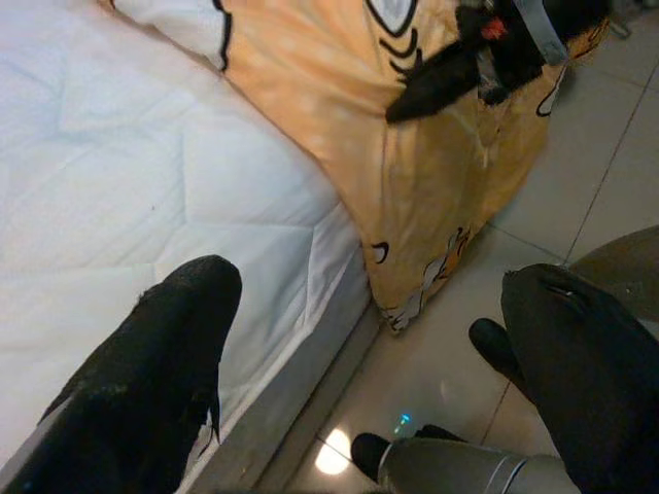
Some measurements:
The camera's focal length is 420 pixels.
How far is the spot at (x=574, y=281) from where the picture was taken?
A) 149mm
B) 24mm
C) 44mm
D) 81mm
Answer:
D)
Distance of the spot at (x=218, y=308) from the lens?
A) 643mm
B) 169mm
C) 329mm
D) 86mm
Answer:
D)
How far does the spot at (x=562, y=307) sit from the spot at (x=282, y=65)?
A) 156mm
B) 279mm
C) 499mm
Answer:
B)
